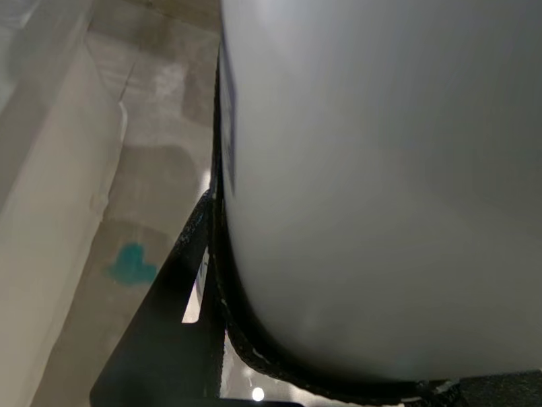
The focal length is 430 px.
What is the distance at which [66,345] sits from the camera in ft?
1.285

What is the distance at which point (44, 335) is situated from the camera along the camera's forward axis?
1.220 feet

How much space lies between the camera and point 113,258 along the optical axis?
430mm

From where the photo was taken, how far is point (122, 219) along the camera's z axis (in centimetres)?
44.7

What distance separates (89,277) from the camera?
419 millimetres

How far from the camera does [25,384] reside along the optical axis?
1.161ft

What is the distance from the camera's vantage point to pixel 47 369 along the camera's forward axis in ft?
1.248

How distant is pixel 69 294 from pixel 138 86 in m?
0.246

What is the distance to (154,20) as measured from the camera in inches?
21.09

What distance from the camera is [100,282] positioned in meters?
0.419

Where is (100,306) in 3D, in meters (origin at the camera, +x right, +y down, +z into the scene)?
(-0.164, 0.099, 0.410)

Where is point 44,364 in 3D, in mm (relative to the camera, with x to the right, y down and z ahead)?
(-203, 144, 379)

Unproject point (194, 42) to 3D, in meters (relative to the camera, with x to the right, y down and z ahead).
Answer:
(-0.095, -0.201, 0.546)

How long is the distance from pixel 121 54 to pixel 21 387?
0.362 m
